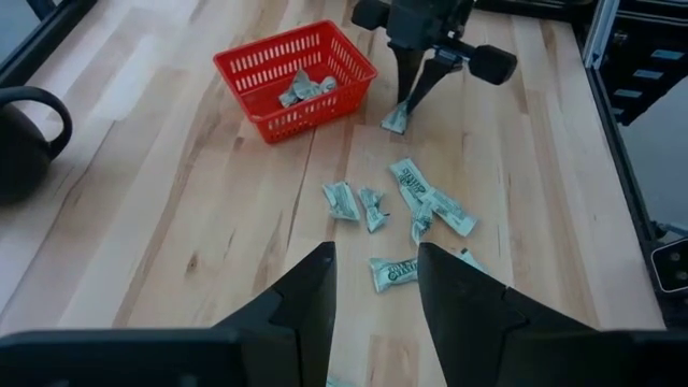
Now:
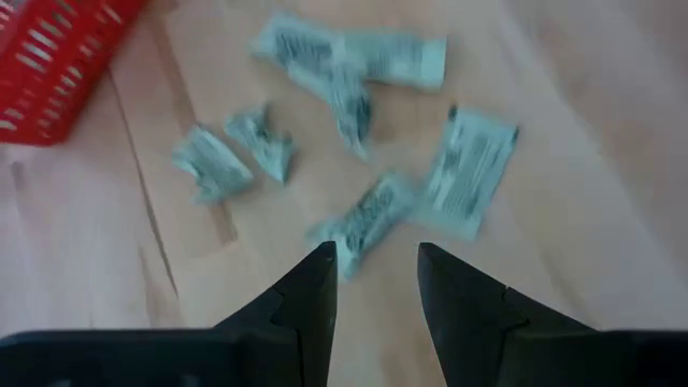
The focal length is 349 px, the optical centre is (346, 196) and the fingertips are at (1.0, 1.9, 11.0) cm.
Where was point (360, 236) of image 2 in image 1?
[397, 275]
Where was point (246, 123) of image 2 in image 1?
[372, 195]
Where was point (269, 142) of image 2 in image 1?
[378, 211]
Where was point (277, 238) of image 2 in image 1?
[354, 253]
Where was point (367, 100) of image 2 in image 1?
[430, 221]
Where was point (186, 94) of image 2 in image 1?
[346, 164]
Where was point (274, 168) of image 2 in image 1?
[373, 223]
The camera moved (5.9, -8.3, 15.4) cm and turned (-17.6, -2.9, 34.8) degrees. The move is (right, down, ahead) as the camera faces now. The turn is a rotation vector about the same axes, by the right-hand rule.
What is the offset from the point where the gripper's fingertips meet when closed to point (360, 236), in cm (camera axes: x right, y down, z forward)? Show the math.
Match in image 1: (397, 275)
Lens distortion: small
Corrected for the turn = (397, 275) rotated by (17.6, 2.9, -34.8) degrees = (418, 125)
Shift in y = 125 − 236 = -111 px
Pixels from centre = 125 − 196 = -71 px
Depth = (focal length × move down − pixels from centre × move ahead) ÷ shift = (349 × (-8.3) − (-71) × 15.4) ÷ (-111) = (-2896.7 − (-1093.4)) ÷ (-111) = -1803.3 ÷ (-111) = 16.2 cm
Right of the camera = (x − centre x) × depth ÷ focal length = (360 − 346) × 16.2 ÷ 349 = 0.6 cm
Down from the camera = (y − centre y) × depth ÷ focal length = (236 − 196) × 16.2 ÷ 349 = 1.9 cm
Offset = (right, down, depth) − fingertips = (0.6, 1.9, 16.2) − (1.0, 1.9, 11.0) = (-0.4, 0.0, 5.2) cm
Between the fingers? no
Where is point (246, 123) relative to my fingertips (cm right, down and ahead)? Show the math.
Match in image 1: (372, 195)
Lens distortion: small
Corrected for the turn = (372, 195) rotated by (17.6, 2.9, -34.8) degrees = (352, 69)
Shift in x = 352 − 246 = 106 px
Pixels from centre = 352 − 346 = 6 px
Depth = (focal length × move right − pixels from centre × move ahead) ÷ shift = (349 × 5.9 − 6 × 15.4) ÷ 106 = (2059.1 − 92.4) ÷ 106 = 1966.7 ÷ 106 = 18.6 cm
Right of the camera = (x − centre x) × depth ÷ focal length = (246 − 346) × 18.6 ÷ 349 = -5.3 cm
Down from the camera = (y − centre y) × depth ÷ focal length = (123 − 196) × 18.6 ÷ 349 = -3.9 cm
Offset = (right, down, depth) − fingertips = (-5.3, -3.9, 18.6) − (1.0, 1.9, 11.0) = (-6.3, -5.8, 7.6) cm
Between the fingers? no
